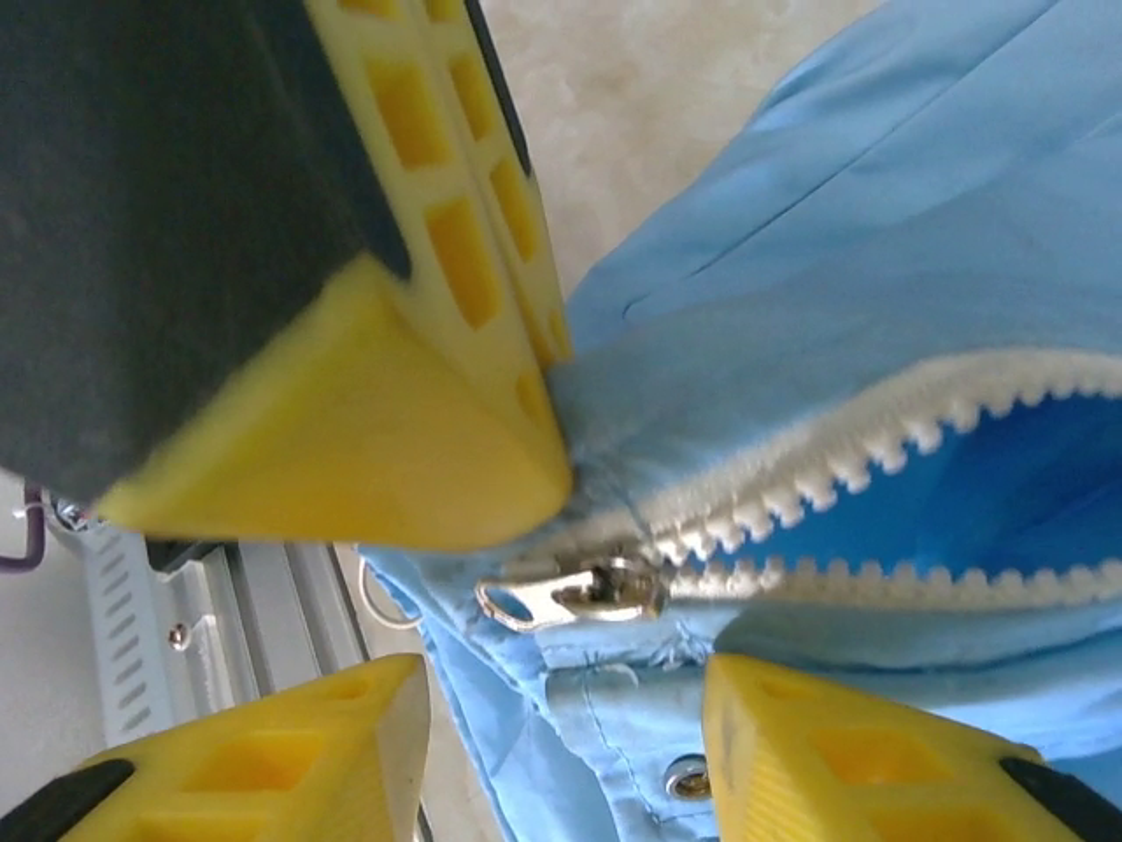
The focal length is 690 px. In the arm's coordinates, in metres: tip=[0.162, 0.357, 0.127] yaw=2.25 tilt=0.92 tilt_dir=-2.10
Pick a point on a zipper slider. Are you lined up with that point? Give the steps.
Zipper slider: at (617, 588)
Where the gripper would land if lowered straight down: (582, 690)
Error right in the picture ≈ 0.012 m
Error up in the picture ≈ 0.011 m
Picture right, in the arm's axes = (cos(yaw), sin(yaw)) = (cos(2.25), sin(2.25)) = (-0.628, 0.778)
Picture up, in the arm's axes = (-sin(yaw), cos(yaw)) = (-0.778, -0.628)
Move = error right × picture right + error up × picture up = 0.012 × (-0.628, 0.778) + 0.011 × (-0.778, -0.628) = (-0.016, 0.002) m
Target = tip + move = (0.162, 0.357) + (-0.016, 0.002) = (0.146, 0.359) m
Length of the move = √((-0.016)² + 0.002²) = 0.016 m
Lined up (within 0.02 m)? 0.016 < 0.02, so yes
